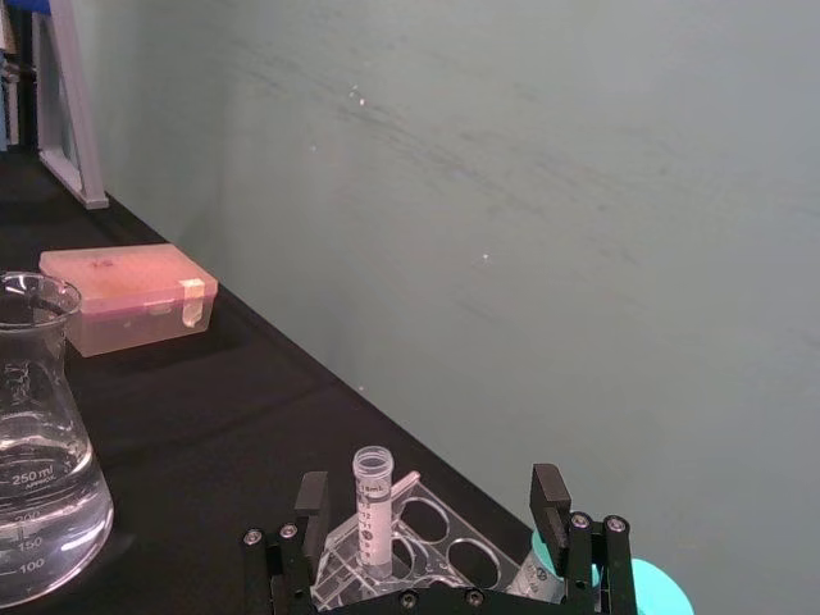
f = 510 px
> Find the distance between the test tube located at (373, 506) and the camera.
235 mm
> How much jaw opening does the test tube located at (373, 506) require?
16 mm
